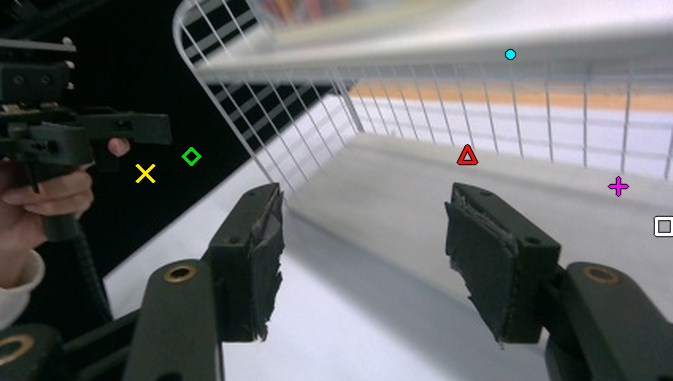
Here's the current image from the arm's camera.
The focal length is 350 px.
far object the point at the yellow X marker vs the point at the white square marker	The point at the yellow X marker.
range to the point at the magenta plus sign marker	25.9 cm.
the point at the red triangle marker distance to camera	35.7 cm.
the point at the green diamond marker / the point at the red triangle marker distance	98.8 cm.
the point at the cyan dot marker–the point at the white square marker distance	21.3 cm.
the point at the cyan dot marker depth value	10.4 cm.
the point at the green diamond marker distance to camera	113.0 cm.
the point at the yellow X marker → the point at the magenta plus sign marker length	114.0 cm.
